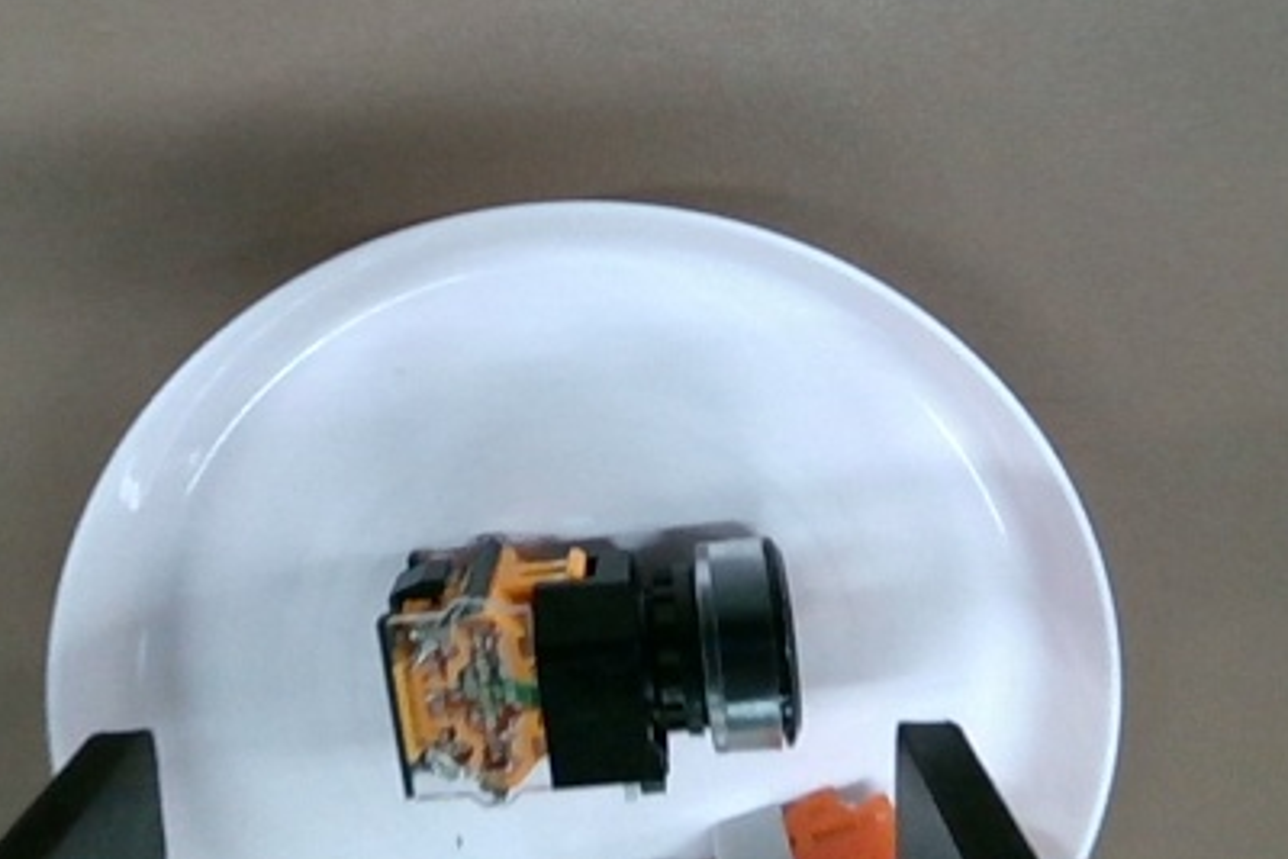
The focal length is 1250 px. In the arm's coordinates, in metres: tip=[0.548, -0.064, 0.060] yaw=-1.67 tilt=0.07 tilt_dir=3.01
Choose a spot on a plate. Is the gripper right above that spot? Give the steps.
Plate: at (539, 371)
Where the gripper would land: (541, 609)
Gap right in the image ≈ 0.000 m
Gap up in the image ≈ 0.035 m
Image right, in the arm's axes = (cos(yaw), sin(yaw)) = (cos(-1.67), sin(-1.67)) = (-0.099, -0.995)
Image up, in the arm's axes = (-sin(yaw), cos(yaw)) = (0.995, -0.099)
Move = gap right · image right + gap up · image up = 0.000 · (-0.099, -0.995) + 0.035 · (0.995, -0.099) = (0.035, -0.003) m
Goal = tip + move = (0.548, -0.064) + (0.035, -0.003) = (0.583, -0.067) m
Distance to move = √(0.035² + (-0.003)²) = 0.035 m
Lined up (within 0.02 m)? 0.035 ≥ 0.02, so no
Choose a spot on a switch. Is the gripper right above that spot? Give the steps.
Switch: at (587, 664)
Where the gripper would land: (541, 609)
Gap right in the image ≈ 0.008 m
Gap up in the image ≈ -0.007 m
Image right, in the arm's axes = (cos(yaw), sin(yaw)) = (cos(-1.67), sin(-1.67)) = (-0.099, -0.995)
Image up, in the arm's axes = (-sin(yaw), cos(yaw)) = (0.995, -0.099)
Move = gap right · image right + gap up · image up = 0.008 · (-0.099, -0.995) + (-0.007) · (0.995, -0.099) = (-0.008, -0.007) m
Goal = tip + move = (0.548, -0.064) + (-0.008, -0.007) = (0.540, -0.071) m
Distance to move = √((-0.008)² + (-0.007)²) = 0.011 m
Lined up (within 0.02 m)? 0.011 < 0.02, so yes
